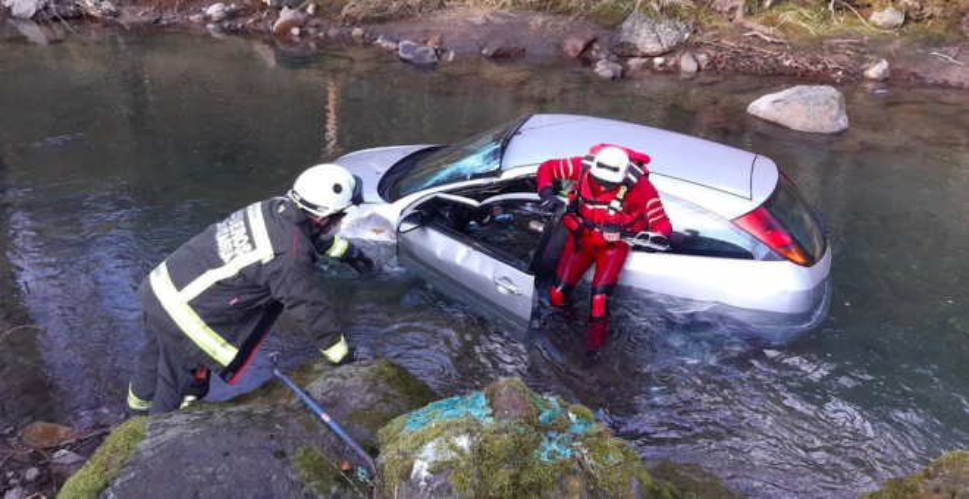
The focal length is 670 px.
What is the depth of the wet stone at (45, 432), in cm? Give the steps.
Opposite edges: (23, 430), (76, 437)
Physical size ≈ 33.0 cm
Size in the image = √((76 - 23)² + (437 - 430)²) = 53 px
Distance from the camera = focal length · physical size / size in the image = 670 · 33.0 / 53 = 417.2 cm
